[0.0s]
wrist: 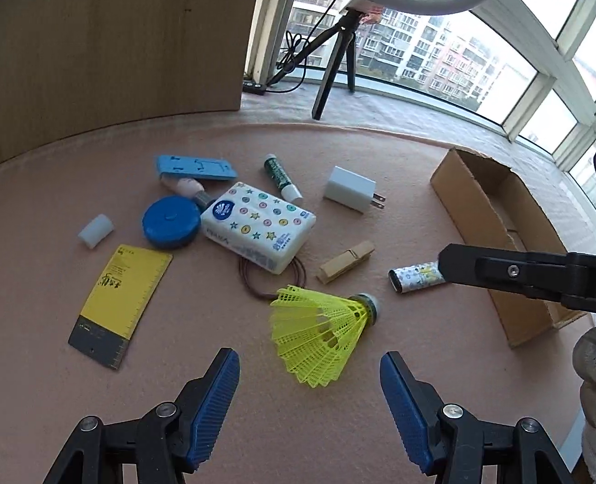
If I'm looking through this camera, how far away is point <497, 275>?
Maybe 4.1 inches.

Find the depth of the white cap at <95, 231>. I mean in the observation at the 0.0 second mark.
Close to 8.1 inches.

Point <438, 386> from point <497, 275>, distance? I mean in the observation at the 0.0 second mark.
Estimated: 5.7 inches.

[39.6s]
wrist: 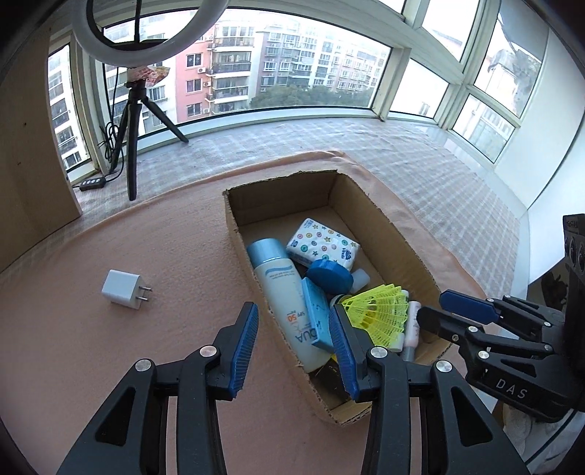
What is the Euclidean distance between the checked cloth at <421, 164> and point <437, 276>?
Around 17.7 inches.

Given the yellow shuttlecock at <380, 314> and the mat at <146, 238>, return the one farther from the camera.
The farther one is the mat.

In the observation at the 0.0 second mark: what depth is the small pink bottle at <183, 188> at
9.8 inches.

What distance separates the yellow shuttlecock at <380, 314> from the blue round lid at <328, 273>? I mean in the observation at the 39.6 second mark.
Somewhere around 2.8 inches.

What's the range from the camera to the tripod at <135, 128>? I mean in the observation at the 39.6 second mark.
About 10.8 inches.

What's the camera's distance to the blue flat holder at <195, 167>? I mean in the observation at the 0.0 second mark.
10.4 inches.

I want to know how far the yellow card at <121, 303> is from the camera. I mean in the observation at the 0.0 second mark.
Close to 7.3 inches.

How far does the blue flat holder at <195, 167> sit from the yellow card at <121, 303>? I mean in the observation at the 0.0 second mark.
Around 5.7 inches, point to point.

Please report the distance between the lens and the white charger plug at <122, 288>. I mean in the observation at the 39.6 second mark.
Estimated at 8.0 inches.

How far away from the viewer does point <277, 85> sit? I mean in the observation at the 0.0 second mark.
About 19.4 inches.

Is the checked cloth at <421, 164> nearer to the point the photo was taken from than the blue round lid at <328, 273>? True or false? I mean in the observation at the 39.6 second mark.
false

